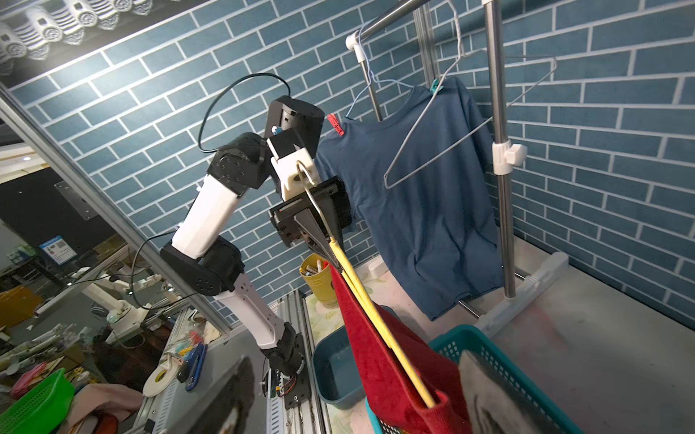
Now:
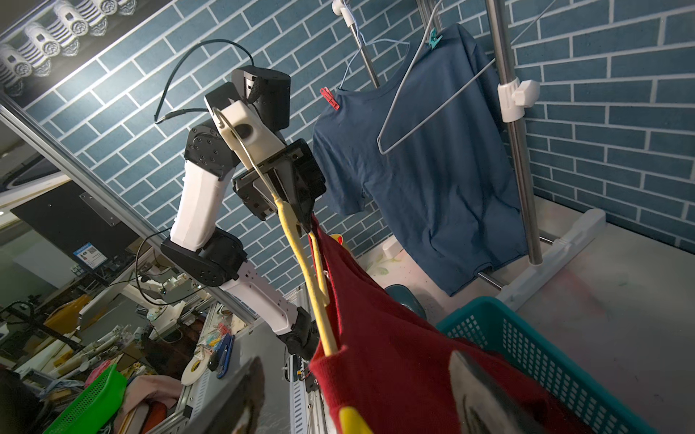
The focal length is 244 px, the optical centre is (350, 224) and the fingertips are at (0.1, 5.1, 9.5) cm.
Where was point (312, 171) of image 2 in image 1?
[343, 206]
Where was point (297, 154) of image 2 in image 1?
[333, 189]
